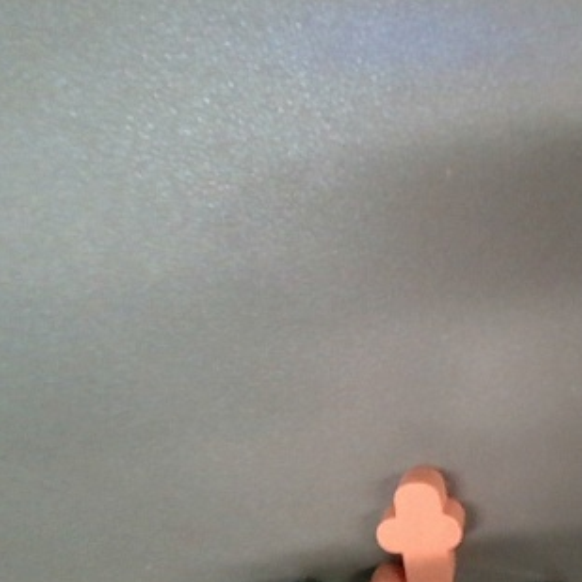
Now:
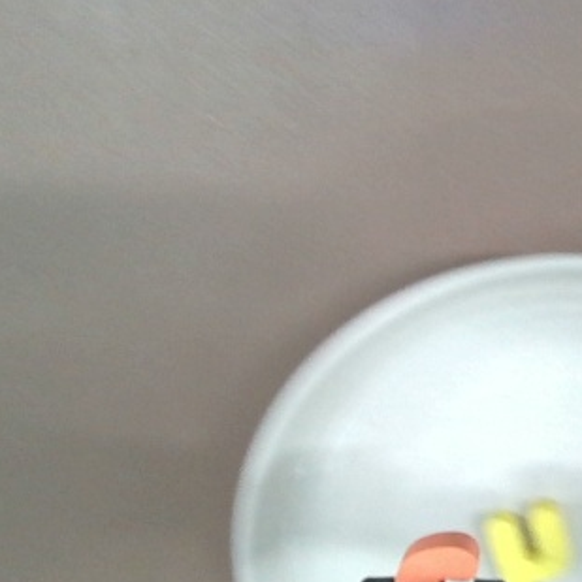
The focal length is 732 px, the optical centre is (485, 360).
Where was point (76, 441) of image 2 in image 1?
out of view
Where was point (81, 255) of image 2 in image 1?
out of view
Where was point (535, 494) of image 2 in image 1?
out of view
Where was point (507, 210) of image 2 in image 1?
out of view
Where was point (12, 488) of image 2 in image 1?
out of view
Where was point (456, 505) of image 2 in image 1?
out of view
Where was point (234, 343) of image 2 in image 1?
out of view
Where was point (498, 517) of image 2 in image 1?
out of view
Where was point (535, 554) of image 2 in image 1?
out of view
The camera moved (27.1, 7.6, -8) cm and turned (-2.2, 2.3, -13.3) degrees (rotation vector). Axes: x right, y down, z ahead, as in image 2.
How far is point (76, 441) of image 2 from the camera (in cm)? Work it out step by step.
Same point in image 1: out of view, so can't triangulate
Depth by eye ~ 24.5 cm
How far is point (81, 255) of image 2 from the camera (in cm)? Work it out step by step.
Same point in image 1: out of view, so can't triangulate
Depth by eye ~ 22.6 cm
